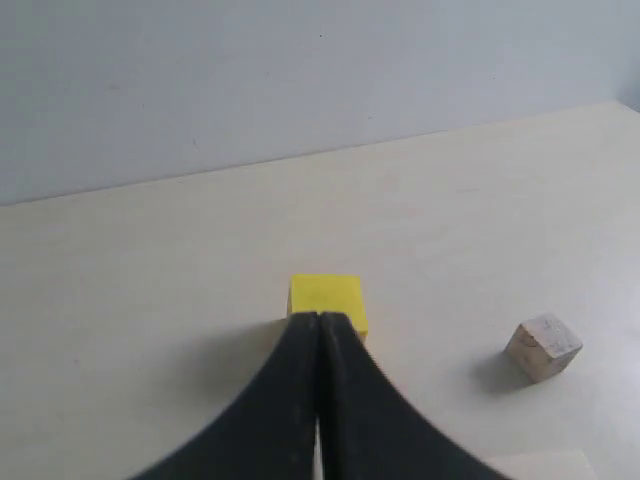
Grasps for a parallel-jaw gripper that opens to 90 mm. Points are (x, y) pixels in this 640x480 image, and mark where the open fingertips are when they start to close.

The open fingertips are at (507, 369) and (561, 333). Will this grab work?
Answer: Yes

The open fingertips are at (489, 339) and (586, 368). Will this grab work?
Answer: Yes

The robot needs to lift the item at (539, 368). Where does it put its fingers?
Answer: [[504, 319], [575, 393]]

